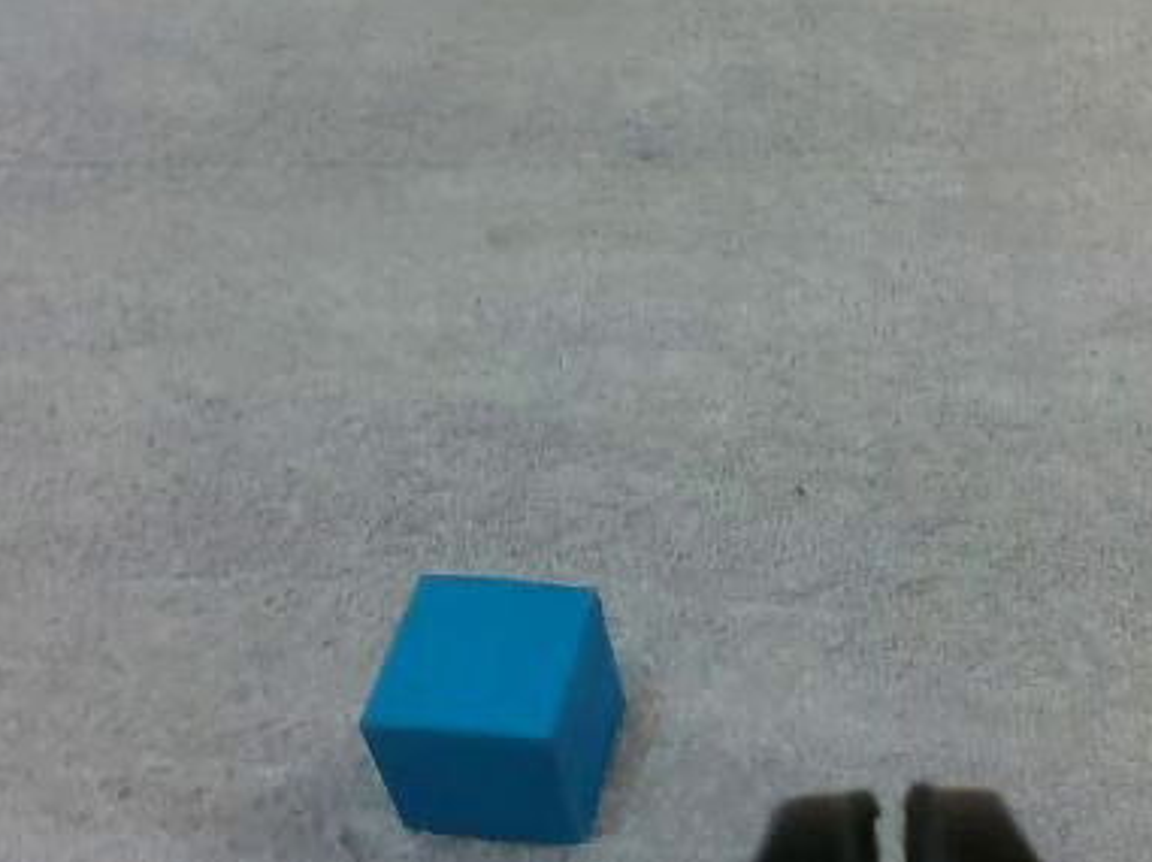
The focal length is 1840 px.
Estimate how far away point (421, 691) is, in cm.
35.6
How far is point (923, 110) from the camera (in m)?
0.540
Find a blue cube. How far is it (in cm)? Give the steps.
Position in the image: (494, 706)
Edges: (481, 840), (505, 578)
Size in the image = sqrt((505 - 481)^2 + (840 - 578)^2) = 263 px
True size: about 5.4 cm
Depth = focal length * true size / size in the image = 1840 * 5.4 / 263 = 37.8 cm
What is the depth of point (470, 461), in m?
0.456
